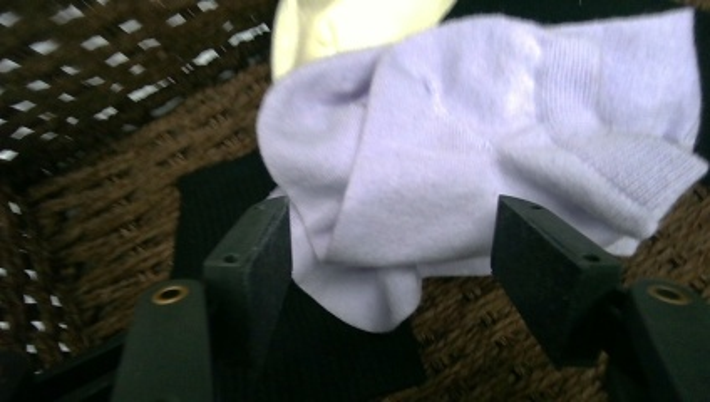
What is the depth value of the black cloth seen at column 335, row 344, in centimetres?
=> 13.5 centimetres
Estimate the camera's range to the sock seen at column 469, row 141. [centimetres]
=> 11.5 centimetres
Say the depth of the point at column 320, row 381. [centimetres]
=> 13.2 centimetres
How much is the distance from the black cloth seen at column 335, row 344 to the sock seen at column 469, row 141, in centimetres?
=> 8.7 centimetres
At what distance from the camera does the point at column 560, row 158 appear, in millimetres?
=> 105 millimetres
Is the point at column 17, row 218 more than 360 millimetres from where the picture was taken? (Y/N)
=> N
